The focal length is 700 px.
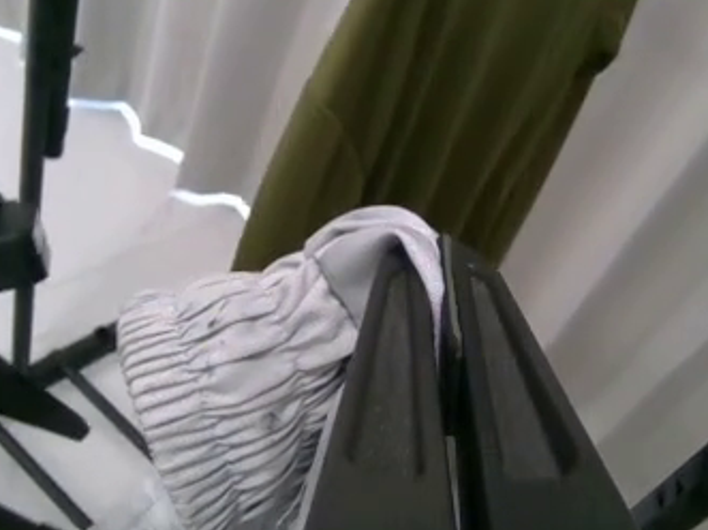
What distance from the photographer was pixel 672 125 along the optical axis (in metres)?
0.966

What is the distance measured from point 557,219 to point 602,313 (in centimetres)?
17.3

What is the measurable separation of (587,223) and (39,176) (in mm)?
793

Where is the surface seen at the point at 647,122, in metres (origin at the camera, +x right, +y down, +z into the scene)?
(0.426, -0.206, 0.989)

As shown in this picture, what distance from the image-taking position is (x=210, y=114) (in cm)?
143.2

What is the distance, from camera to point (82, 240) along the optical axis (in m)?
1.336

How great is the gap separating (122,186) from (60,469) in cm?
68.8

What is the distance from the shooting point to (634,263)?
3.498ft

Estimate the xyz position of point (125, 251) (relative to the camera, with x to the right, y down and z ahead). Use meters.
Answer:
(-0.442, -0.027, 1.357)

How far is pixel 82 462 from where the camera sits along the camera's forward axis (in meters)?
1.003

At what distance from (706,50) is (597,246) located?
1.077ft

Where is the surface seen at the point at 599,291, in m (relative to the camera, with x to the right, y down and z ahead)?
(0.404, 0.044, 1.115)

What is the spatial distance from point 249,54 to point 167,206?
37.2 cm

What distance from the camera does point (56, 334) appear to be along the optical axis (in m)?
1.155

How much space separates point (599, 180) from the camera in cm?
106.0

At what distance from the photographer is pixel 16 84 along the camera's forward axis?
1.626 meters

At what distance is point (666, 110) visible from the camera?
966 mm

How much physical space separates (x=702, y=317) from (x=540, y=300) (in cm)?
26.3
